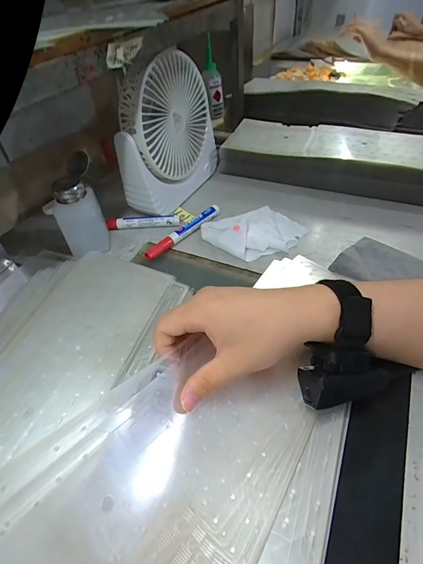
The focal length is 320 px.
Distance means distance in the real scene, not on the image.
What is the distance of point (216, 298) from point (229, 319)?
21mm

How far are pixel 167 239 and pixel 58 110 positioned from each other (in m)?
0.349

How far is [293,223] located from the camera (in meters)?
0.482

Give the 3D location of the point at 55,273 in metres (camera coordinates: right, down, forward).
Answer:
(-0.189, -0.010, 0.389)

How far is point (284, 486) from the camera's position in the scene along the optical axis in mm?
236

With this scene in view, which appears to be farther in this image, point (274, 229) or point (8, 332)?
point (274, 229)

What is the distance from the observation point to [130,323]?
352 mm

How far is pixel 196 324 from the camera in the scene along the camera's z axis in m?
0.253

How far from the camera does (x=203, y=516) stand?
0.730ft

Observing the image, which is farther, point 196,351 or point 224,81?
point 224,81

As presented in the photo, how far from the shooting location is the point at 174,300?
0.386 m

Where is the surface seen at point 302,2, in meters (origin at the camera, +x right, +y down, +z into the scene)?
(0.343, -1.057, 1.214)

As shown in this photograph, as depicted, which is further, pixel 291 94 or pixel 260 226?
pixel 291 94

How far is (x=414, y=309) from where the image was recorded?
253mm

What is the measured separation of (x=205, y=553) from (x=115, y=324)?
215 mm

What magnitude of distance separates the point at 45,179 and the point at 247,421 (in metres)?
0.577

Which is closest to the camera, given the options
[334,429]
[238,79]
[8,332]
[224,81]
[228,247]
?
[334,429]

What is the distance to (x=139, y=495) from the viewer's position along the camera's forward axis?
0.722 ft

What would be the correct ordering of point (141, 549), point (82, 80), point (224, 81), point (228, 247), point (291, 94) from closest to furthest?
point (141, 549) → point (82, 80) → point (228, 247) → point (291, 94) → point (224, 81)

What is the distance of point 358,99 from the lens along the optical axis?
611 millimetres

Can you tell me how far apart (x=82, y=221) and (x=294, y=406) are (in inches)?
13.93

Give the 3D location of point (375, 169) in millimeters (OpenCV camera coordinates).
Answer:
(241, -166, 472)

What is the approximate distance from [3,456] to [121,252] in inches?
11.23
